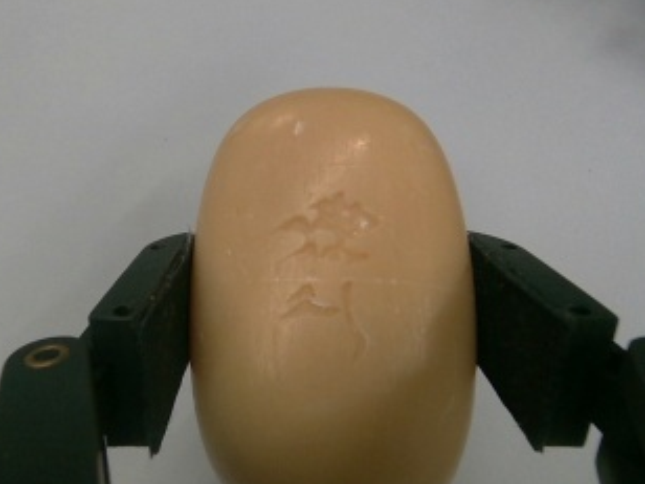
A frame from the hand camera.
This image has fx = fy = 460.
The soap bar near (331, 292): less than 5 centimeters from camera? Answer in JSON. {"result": false}
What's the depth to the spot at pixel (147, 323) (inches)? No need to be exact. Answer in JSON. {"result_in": 3}
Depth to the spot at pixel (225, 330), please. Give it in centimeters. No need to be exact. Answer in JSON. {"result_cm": 8}
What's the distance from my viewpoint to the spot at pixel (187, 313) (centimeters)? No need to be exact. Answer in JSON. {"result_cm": 9}
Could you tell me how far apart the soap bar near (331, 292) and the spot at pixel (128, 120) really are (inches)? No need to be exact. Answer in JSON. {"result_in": 6}
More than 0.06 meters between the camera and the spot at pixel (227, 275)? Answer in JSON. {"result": true}
